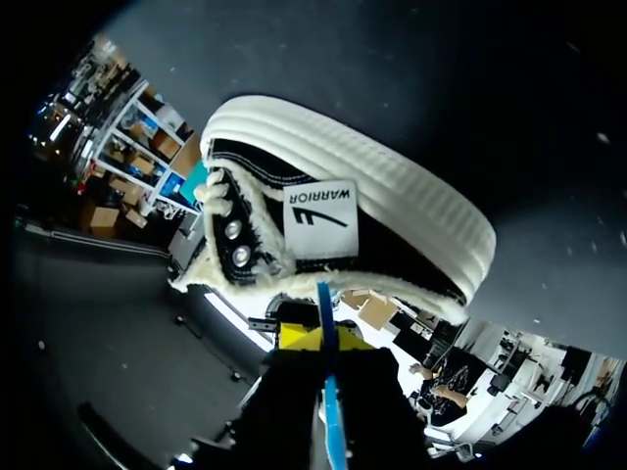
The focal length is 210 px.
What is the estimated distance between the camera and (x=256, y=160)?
108 mm

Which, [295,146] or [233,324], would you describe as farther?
[233,324]

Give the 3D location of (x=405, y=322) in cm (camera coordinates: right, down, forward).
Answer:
(122.9, 114.1, 292.2)

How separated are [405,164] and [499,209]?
5.0 cm

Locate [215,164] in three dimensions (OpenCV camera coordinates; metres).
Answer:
(-0.081, -0.063, 0.124)

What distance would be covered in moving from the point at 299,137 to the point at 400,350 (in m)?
3.477

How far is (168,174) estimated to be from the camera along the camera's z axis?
2.043 m

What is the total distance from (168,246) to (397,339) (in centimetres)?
467.4

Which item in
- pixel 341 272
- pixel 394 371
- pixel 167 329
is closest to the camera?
pixel 394 371

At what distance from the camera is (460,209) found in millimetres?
79

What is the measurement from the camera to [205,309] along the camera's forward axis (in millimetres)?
3207

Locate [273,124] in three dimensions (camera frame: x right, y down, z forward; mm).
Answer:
(-30, -71, 98)

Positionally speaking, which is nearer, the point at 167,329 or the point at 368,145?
the point at 368,145

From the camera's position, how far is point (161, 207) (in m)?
2.461

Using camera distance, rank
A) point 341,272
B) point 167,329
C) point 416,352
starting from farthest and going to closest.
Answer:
point 167,329, point 416,352, point 341,272

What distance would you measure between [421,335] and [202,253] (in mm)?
3277

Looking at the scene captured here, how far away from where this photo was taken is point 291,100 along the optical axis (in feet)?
0.311

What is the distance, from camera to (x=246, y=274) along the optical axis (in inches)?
3.79

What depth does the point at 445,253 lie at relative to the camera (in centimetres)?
8.1

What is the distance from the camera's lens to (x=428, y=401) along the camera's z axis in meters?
1.143

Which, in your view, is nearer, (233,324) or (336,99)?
(336,99)

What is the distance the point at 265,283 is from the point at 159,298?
4.524 m

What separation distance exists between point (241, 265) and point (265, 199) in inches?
1.54
